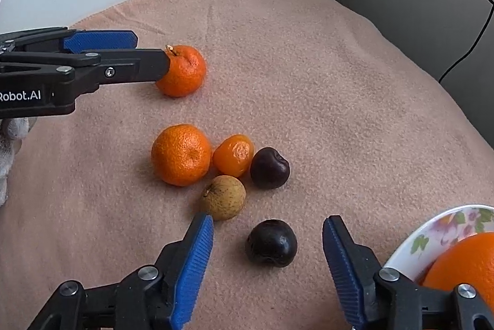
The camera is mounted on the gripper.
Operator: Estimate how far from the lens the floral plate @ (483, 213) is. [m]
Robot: around 0.132 m
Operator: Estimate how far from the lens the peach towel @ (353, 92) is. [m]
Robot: around 0.214 m
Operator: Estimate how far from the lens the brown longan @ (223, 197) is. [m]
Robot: around 0.146 m
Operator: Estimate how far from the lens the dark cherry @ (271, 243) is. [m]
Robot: around 0.134 m
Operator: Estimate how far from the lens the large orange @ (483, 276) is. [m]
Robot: around 0.087 m
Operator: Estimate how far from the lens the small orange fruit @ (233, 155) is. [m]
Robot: around 0.163 m
